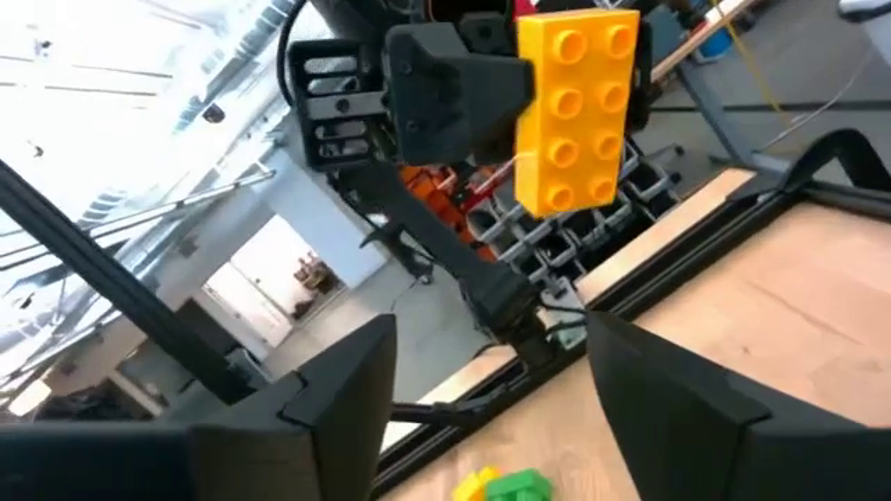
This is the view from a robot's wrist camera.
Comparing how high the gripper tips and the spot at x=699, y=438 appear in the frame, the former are higher.
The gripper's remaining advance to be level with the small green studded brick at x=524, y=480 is 24.6 centimeters.
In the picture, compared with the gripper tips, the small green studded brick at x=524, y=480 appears lower.
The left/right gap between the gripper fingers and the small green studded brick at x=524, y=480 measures 6.6 centimeters right.
